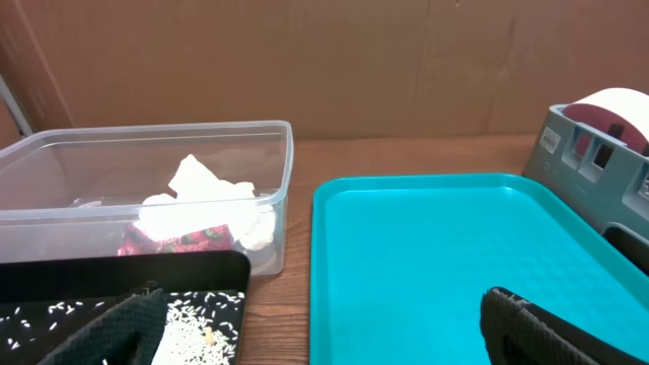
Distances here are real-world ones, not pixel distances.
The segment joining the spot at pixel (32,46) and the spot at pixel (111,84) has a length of 12.4 cm.
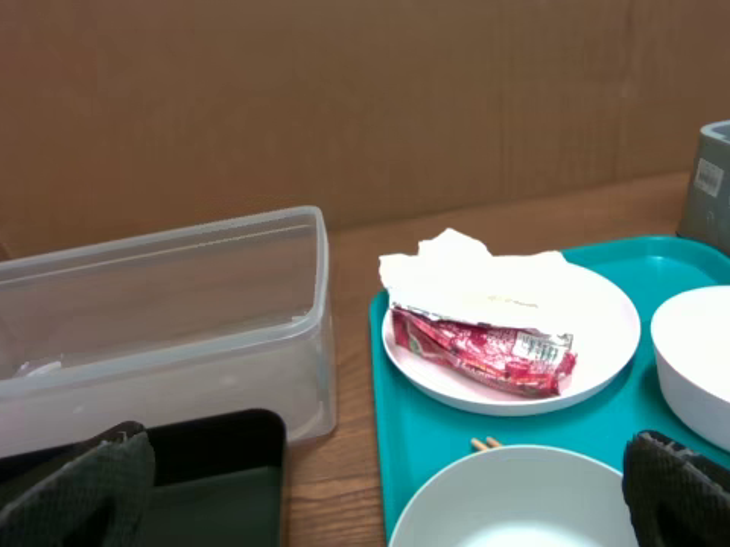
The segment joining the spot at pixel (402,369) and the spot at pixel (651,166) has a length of 47.2 cm.
